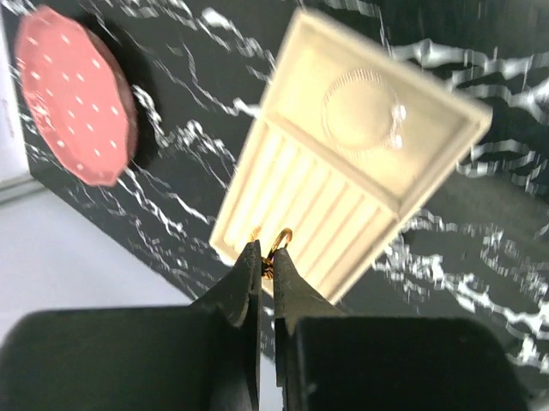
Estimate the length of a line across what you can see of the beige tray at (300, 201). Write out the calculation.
Actual size ~ 13.4 cm
Edges: (251, 126), (411, 215)
Size in the image = sqrt((411 - 251)**2 + (215 - 126)**2) = 183 px
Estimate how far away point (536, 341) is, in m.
0.243
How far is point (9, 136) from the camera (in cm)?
53.4
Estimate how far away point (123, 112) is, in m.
0.342
